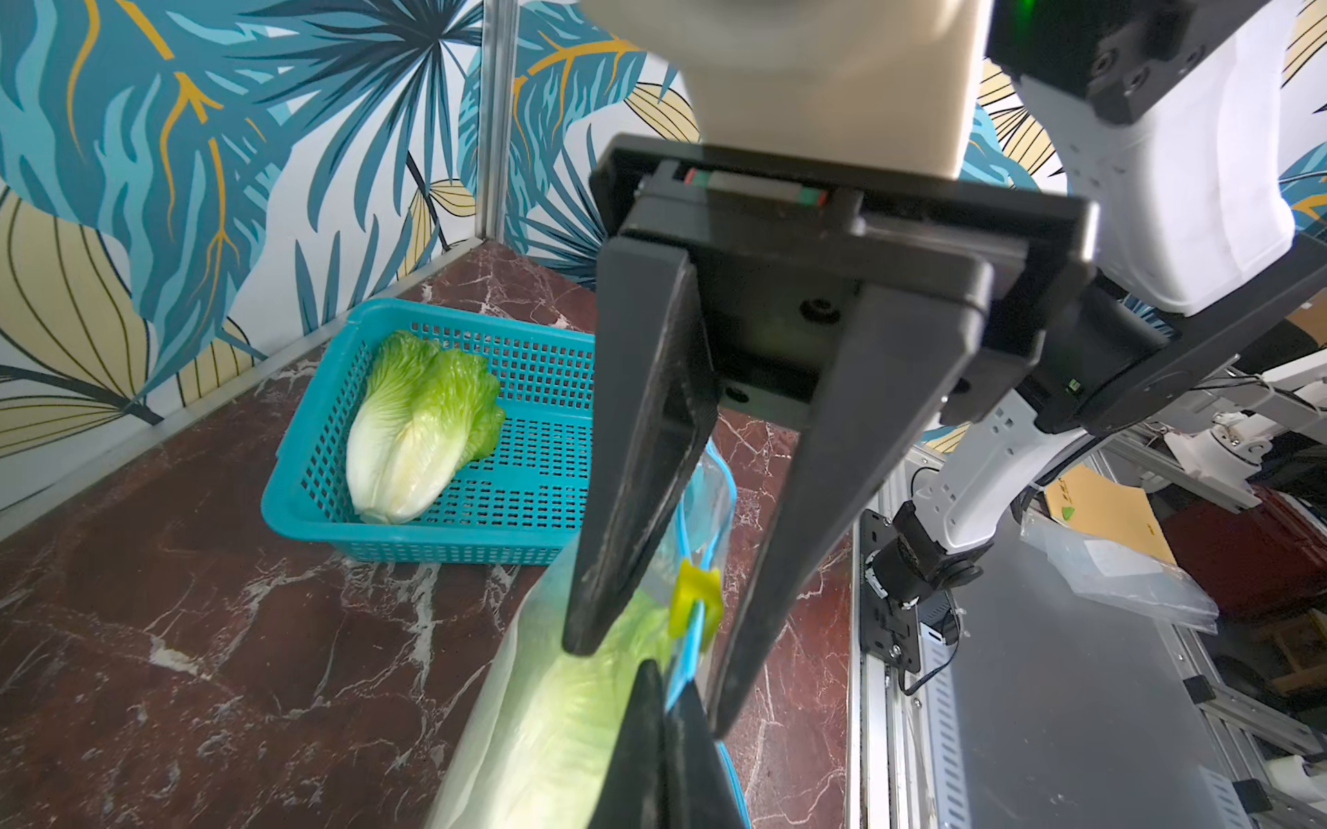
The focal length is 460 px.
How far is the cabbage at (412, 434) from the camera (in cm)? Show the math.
Actual size ≈ 12.4 cm
Edge pixels: (356, 417), (483, 457)
Apparent size = √((483 − 356)² + (457 − 417)²) = 133 px
Depth = focal length × actual size / apparent size = 460 × 12.4 / 133 = 42.9 cm
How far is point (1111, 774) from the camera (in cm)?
52.5
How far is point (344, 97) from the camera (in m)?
0.509
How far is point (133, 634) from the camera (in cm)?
34.2
